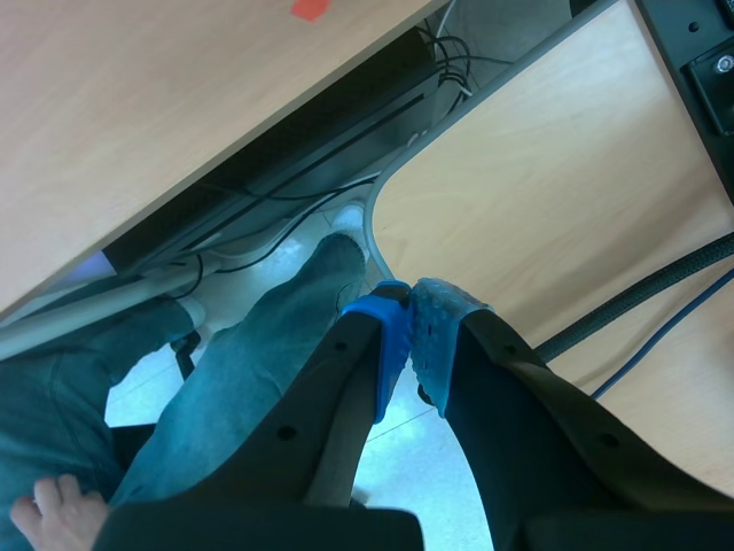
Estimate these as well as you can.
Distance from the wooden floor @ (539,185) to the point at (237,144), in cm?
Between the point at (237,144) and the wooden floor @ (539,185), the distance is 24.2 cm.
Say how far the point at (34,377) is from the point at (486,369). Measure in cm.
Taking depth into account, the point at (34,377) and the point at (486,369) are 91.9 cm apart.
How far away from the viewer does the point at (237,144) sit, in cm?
Judging by eye, the point at (237,144) is 37.3 cm from the camera.
